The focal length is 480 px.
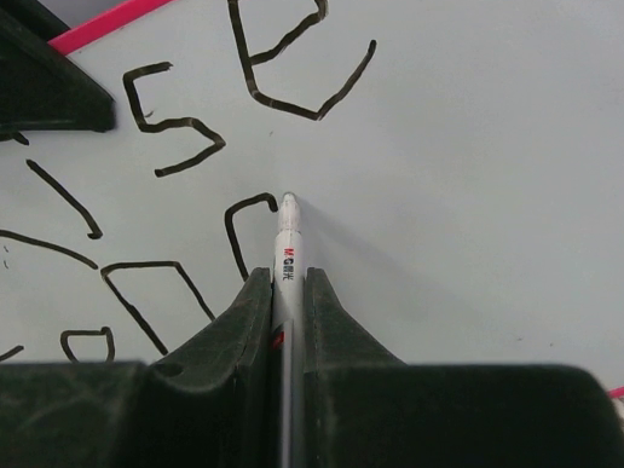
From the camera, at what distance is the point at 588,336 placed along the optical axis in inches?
9.59

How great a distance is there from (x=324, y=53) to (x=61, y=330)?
0.564ft

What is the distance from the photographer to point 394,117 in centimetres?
17.5

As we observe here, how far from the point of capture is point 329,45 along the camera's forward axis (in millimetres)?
160

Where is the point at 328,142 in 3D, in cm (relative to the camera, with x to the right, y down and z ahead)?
(0.6, -3.5, 17.9)

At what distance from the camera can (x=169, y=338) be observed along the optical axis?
0.227 meters

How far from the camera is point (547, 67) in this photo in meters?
0.169

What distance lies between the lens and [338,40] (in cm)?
15.9

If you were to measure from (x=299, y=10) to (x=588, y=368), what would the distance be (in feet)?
0.771

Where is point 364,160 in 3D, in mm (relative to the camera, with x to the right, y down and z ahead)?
(20, -29, 184)

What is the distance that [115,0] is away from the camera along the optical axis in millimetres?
554

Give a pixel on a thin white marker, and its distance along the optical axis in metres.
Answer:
(288, 238), 0.157 metres

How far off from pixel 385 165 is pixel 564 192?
79 mm

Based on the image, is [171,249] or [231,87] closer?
[231,87]

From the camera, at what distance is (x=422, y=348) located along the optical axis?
240mm

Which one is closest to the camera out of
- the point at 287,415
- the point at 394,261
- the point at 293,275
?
the point at 287,415

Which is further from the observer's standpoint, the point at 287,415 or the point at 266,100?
the point at 266,100

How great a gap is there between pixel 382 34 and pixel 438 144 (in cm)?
4.7
